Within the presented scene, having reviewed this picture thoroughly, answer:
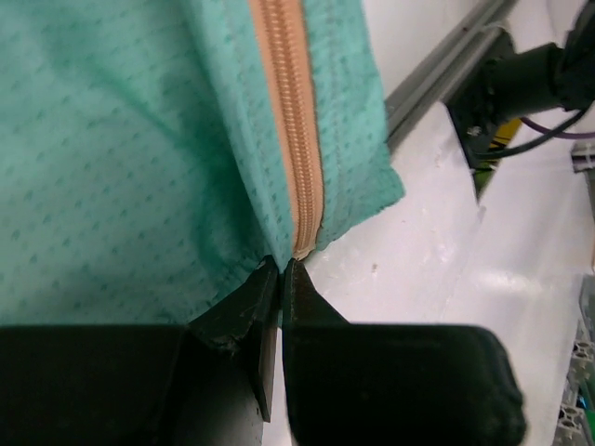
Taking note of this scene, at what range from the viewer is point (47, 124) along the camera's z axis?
122mm

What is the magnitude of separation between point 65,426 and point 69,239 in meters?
0.112

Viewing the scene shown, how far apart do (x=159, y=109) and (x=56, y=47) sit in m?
0.037

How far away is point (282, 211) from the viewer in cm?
13.4

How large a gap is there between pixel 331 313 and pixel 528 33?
58.9 centimetres

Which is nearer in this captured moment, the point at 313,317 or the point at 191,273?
the point at 313,317

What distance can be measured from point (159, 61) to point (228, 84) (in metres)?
0.037

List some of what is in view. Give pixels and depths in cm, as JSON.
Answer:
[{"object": "metal rail", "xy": [446, 74], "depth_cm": 34.3}]

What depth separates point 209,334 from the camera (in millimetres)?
74

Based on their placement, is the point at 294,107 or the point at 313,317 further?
the point at 294,107

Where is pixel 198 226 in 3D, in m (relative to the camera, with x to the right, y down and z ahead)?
(-0.039, 0.000, 0.145)

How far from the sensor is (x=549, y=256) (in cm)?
53.0

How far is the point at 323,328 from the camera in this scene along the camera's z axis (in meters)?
0.034

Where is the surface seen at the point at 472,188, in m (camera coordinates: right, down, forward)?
(0.174, -0.038, 0.362)

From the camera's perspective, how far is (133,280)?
134 mm

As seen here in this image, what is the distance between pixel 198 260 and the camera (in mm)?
145

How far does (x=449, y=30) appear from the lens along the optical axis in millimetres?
356

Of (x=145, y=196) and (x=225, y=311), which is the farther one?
(x=145, y=196)
